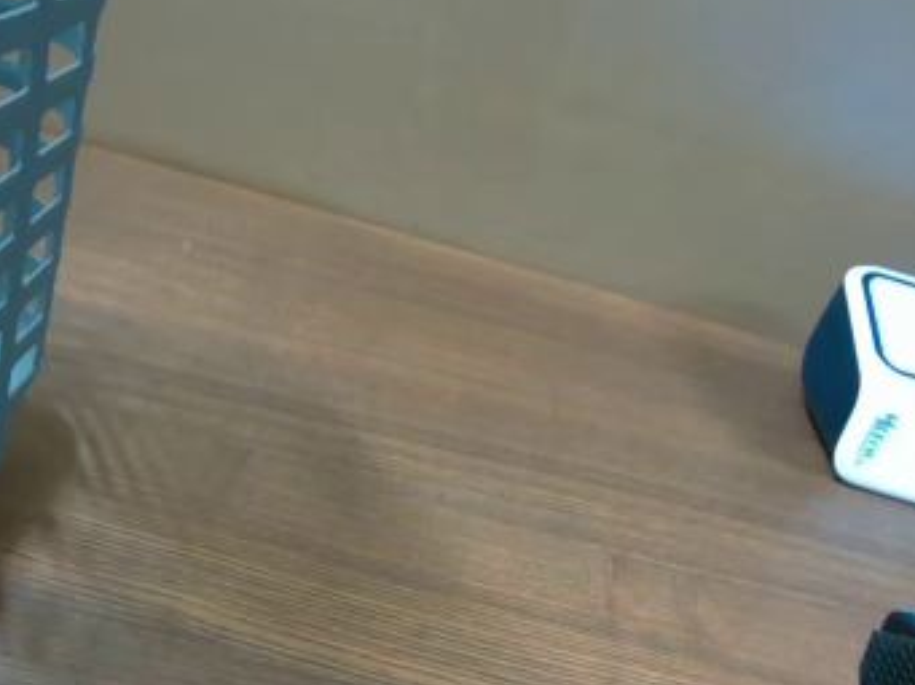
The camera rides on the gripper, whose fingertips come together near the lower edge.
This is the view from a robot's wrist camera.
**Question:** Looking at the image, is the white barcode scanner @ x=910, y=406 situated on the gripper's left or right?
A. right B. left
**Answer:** A

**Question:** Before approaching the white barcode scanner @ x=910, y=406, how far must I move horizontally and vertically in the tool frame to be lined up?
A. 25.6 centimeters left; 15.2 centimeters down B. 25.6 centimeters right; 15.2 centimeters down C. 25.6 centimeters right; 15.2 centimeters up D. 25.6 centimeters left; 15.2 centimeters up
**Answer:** B

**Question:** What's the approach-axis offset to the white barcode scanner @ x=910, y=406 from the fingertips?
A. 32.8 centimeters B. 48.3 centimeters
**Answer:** A

